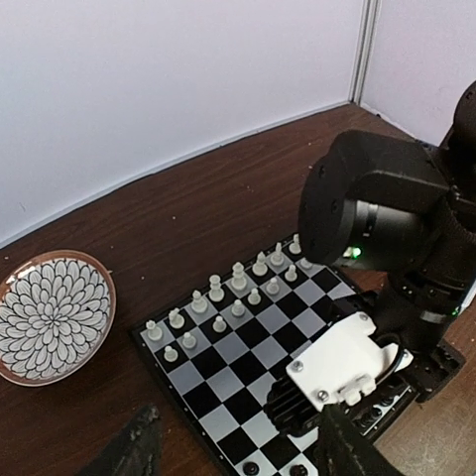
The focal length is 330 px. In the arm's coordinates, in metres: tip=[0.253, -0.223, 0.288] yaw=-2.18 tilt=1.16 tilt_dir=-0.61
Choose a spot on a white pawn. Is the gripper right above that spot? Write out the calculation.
White pawn: at (200, 304)
Going straight down, the gripper lands at: (244, 474)
Gap right in the image ≈ -0.053 m
Gap up in the image ≈ 0.198 m
Image right, in the arm's axes = (cos(yaw), sin(yaw)) = (cos(-2.18), sin(-2.18)) = (-0.572, -0.820)
Image up, in the arm's axes = (-sin(yaw), cos(yaw)) = (0.820, -0.572)
Move = gap right · image right + gap up · image up = -0.053 · (-0.572, -0.820) + 0.198 · (0.820, -0.572) = (0.193, -0.070) m
New position = tip + move = (0.253, -0.223) + (0.193, -0.070) = (0.446, -0.293) m
Distance to move = √(0.193² + (-0.070)²) = 0.205 m
Lined up (within 0.02 m)? 0.205 ≥ 0.02, so no
